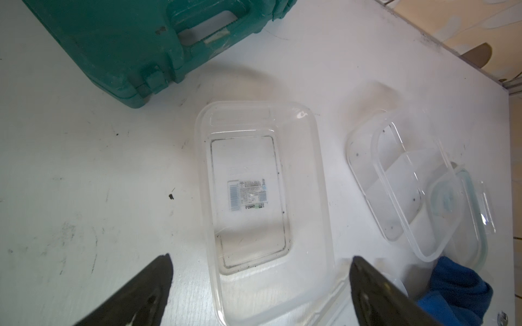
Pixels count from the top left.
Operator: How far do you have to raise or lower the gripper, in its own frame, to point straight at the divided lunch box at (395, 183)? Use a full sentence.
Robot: For the arm to point straight at the divided lunch box at (395, 183), its up/down shift in the end effector's frame is 8.5 centimetres down.
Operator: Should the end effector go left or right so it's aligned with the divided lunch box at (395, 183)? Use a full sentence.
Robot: With the gripper as reference, the divided lunch box at (395, 183) sits to the right.
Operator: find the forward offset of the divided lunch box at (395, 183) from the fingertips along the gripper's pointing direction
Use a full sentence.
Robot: Only counting the approach direction, the divided lunch box at (395, 183) is forward of the fingertip plane by 20.4 centimetres.
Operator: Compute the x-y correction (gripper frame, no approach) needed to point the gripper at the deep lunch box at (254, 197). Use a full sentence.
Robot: To center the deep lunch box at (254, 197) on the tool axis, the gripper moves 0.7 centimetres left and 4.9 centimetres down.
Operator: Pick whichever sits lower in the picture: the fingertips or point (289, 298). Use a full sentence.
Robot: Point (289, 298) is lower in the picture.
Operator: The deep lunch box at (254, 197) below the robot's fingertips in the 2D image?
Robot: No.
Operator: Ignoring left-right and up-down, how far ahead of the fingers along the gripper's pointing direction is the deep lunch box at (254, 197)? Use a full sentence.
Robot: Along the tool axis, the deep lunch box at (254, 197) sits beyond the tool tip by 11.9 centimetres.
